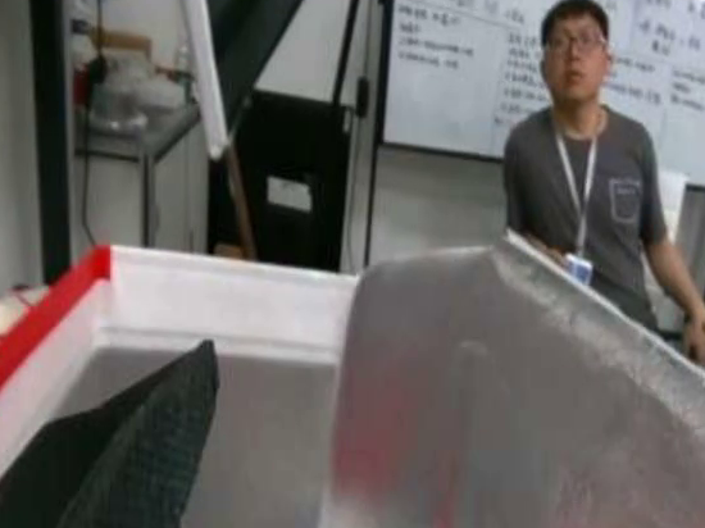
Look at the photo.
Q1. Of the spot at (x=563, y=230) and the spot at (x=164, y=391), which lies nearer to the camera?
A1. The spot at (x=164, y=391)

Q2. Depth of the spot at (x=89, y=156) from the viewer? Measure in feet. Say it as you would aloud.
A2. Five feet

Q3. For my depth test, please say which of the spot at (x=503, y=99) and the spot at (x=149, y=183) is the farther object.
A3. The spot at (x=503, y=99)

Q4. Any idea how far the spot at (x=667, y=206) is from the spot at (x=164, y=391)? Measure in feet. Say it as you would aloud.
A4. Six feet

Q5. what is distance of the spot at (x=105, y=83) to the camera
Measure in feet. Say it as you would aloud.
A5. Five feet

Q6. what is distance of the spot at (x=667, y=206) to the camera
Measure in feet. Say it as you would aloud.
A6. Six feet

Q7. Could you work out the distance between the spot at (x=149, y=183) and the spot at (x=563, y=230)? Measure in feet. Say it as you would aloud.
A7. Four feet

